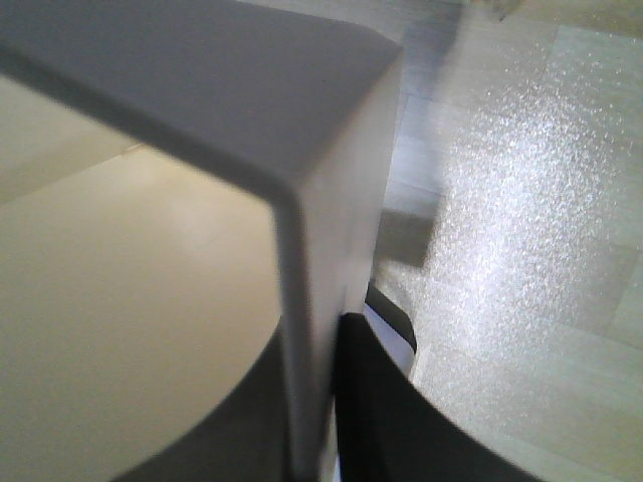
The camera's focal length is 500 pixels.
### Which is closest to the camera between point (167, 378) and point (296, 339)?
point (296, 339)

### Can you tell me which is farther away, point (370, 390) or point (196, 309)?
point (196, 309)

### Which object, point (319, 451) or point (433, 387), has more distance to the camera?
point (433, 387)

### Based on this photo, what's the distance between point (433, 387) and point (167, 378)? No need to be exact.
60cm

### For this image, determine the depth of point (377, 63). No need to be exact.
12cm

